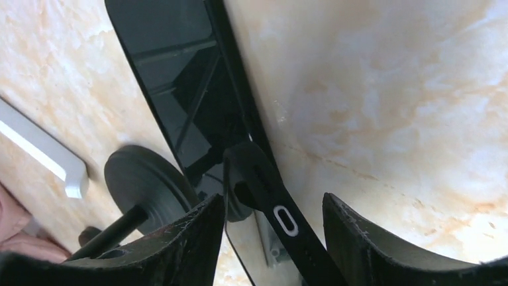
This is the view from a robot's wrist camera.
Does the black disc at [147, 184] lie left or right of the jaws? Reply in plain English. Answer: For the black disc at [147, 184], it's left.
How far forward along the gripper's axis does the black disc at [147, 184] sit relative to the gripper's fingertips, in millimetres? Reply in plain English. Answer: Still 56 millimeters.
